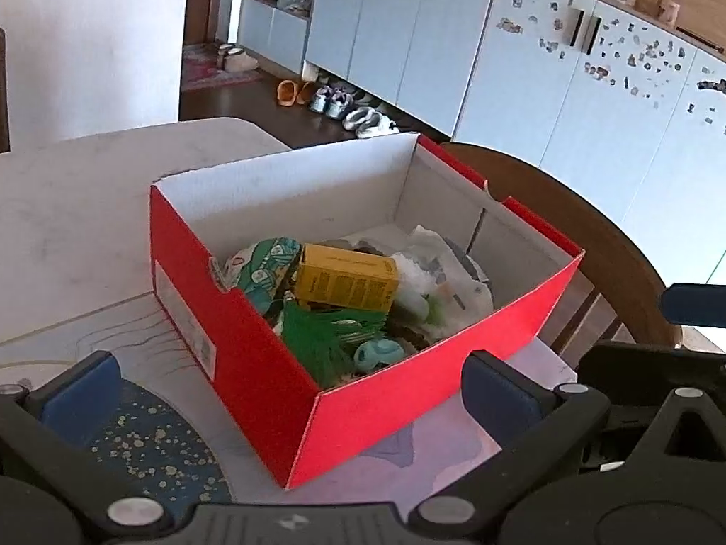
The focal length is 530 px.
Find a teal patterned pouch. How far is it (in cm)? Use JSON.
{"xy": [266, 260], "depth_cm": 41.2}
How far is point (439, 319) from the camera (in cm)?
40.7
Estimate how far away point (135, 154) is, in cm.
61.3
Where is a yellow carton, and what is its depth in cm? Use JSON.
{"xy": [346, 278], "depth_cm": 37.0}
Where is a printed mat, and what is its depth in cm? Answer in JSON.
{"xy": [156, 437], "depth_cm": 32.5}
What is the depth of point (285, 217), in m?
0.464
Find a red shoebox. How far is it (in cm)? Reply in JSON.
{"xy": [227, 324], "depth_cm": 31.5}
